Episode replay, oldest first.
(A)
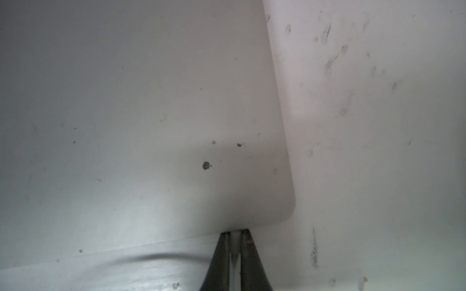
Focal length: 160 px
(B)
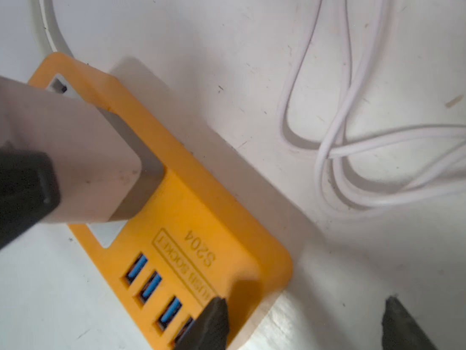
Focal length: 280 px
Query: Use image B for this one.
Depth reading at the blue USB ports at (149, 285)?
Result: 12.2 cm
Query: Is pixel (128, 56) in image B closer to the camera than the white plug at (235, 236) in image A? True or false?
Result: false
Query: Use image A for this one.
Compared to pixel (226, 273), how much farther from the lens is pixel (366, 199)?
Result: 3.5 cm
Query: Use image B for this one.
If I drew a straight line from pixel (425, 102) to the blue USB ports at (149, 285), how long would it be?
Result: 13.0 cm
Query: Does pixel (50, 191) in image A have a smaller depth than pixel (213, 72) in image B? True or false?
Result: true
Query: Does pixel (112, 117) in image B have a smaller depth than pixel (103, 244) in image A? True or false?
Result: false
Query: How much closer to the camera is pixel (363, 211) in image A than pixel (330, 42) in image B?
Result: 2.3 cm
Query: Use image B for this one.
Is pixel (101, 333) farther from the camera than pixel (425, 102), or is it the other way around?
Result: pixel (101, 333)
